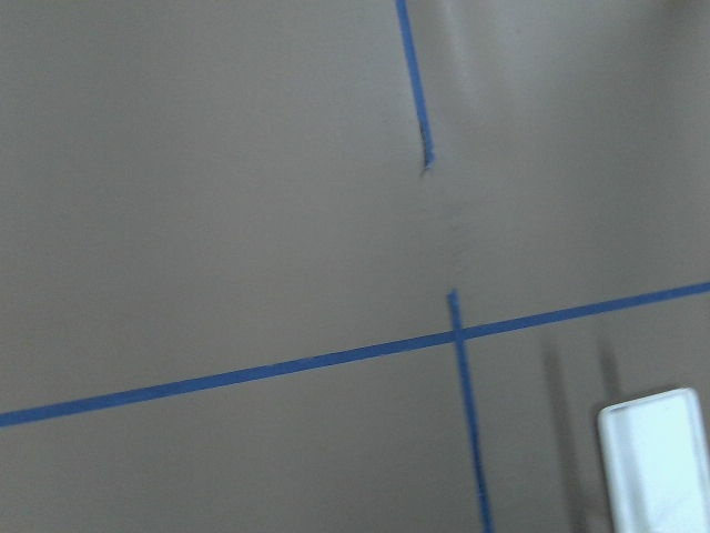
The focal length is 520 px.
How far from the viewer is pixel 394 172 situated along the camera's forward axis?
0.471 meters

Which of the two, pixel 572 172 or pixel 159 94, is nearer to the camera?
pixel 159 94

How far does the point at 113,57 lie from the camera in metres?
0.429

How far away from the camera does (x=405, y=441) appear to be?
0.441 meters

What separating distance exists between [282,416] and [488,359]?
0.624 ft

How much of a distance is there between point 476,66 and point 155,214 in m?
0.332

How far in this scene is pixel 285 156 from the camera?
45.1cm

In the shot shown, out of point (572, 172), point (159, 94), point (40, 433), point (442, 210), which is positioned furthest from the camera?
point (572, 172)

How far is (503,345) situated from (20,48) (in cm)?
47.9

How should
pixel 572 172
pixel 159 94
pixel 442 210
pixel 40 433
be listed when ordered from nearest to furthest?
pixel 40 433 → pixel 159 94 → pixel 442 210 → pixel 572 172

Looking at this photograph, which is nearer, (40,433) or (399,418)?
(40,433)

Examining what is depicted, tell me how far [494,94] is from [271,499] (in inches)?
16.48

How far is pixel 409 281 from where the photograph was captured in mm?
461

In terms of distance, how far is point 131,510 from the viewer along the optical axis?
0.386 metres

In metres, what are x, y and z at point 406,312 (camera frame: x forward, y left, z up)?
(0.456, -0.045, -0.038)

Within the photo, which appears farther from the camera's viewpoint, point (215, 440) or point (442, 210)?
point (442, 210)

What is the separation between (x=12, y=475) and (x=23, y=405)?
50 millimetres

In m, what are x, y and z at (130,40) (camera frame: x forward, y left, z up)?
(0.434, 0.190, 0.193)

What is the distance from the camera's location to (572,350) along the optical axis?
0.488 meters

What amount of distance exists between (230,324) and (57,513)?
18.2cm

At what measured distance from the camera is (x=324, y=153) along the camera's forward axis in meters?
0.459

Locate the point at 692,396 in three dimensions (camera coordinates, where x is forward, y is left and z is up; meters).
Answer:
(0.506, -0.332, -0.125)

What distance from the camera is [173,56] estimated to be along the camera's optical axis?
44.0cm
